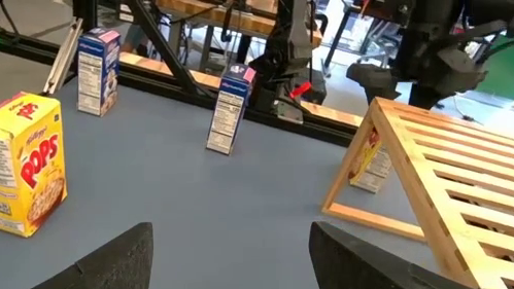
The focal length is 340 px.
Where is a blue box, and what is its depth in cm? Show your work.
Pixel: (99, 41)
Opposite edges: (98, 28), (98, 115)
Size in pixels = 115 - 28 = 87 px
True size ≈ 12.8 cm
Distance from the camera = focal length · true size / size in pixels = 340 · 12.8 / 87 = 50.0 cm
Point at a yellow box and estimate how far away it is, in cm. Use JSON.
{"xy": [16, 133], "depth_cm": 26.6}
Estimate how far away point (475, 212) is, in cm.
22.0
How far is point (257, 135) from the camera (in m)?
0.60
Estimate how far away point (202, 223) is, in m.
0.40
